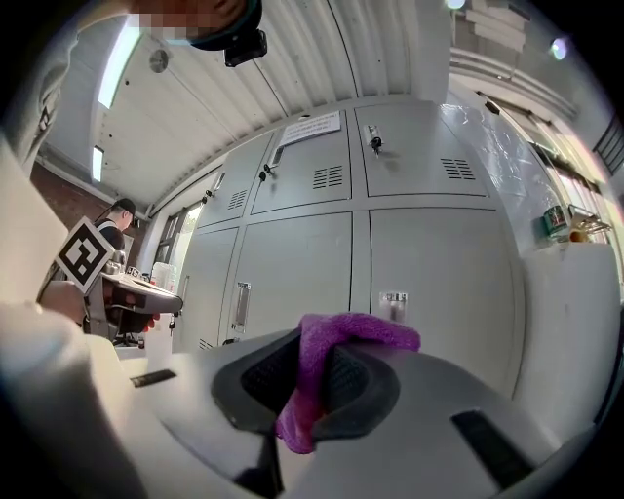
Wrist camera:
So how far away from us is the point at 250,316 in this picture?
Roughly 27.5 centimetres.
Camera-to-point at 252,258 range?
Roughly 31.9 centimetres.
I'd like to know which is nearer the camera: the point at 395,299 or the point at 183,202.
The point at 395,299.
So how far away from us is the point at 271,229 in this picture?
Roughly 32.4 centimetres.
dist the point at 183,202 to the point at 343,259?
Roughly 332.4 centimetres.
